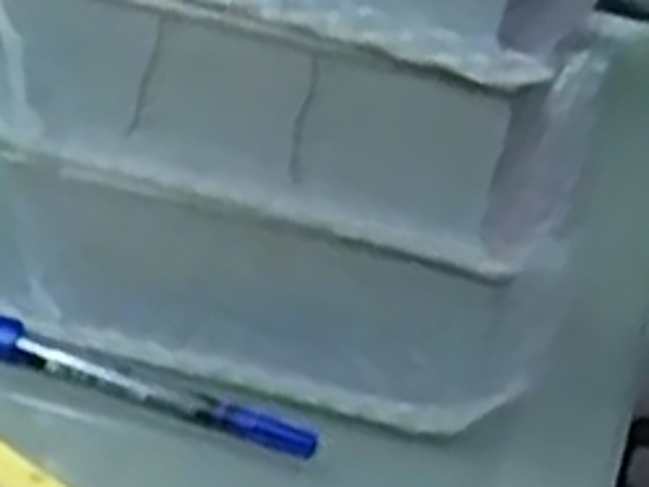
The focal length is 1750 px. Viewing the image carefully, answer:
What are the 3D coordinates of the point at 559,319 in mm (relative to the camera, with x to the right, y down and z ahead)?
(78, 25, 596)

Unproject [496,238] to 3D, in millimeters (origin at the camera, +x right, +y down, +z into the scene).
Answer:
(46, -1, 477)

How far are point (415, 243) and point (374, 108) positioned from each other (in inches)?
1.56

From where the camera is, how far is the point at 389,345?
0.51 meters

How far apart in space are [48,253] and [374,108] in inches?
4.30

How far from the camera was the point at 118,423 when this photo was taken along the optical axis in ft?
1.67

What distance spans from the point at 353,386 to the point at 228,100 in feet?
0.30

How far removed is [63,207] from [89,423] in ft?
0.21

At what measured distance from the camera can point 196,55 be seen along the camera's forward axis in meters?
0.48

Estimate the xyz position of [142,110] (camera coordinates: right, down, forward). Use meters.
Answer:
(-0.051, -0.037, 0.490)

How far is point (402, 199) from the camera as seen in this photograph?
48.1 centimetres

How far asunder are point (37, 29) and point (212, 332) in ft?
0.33

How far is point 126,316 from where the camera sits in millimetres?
516

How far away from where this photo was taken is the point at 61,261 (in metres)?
0.51

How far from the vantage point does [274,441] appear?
19.74 inches

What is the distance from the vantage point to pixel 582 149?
0.53 m

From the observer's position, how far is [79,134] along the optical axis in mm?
498

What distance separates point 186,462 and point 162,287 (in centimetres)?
5.2
